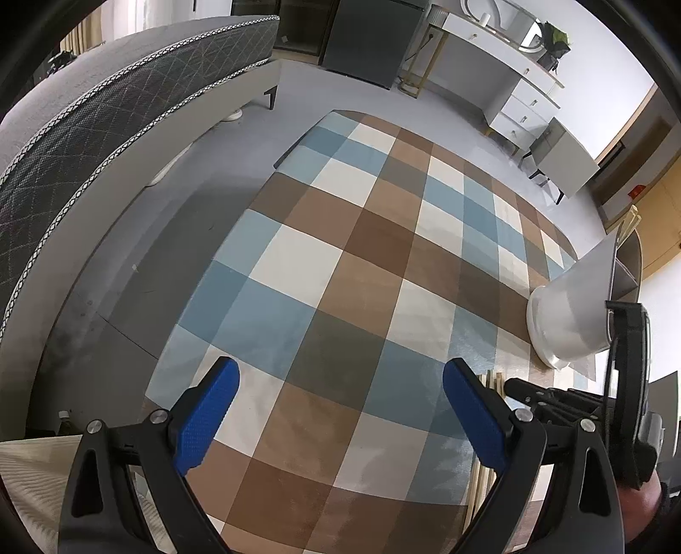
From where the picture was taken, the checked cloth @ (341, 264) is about 23.4 cm away.
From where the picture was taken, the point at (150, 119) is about 38.3 cm away.
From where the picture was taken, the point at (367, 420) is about 18.2 cm away.
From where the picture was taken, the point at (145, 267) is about 51.7 cm away.
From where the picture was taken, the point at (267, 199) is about 24.6 cm away.
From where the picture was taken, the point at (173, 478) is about 4.2 cm away.
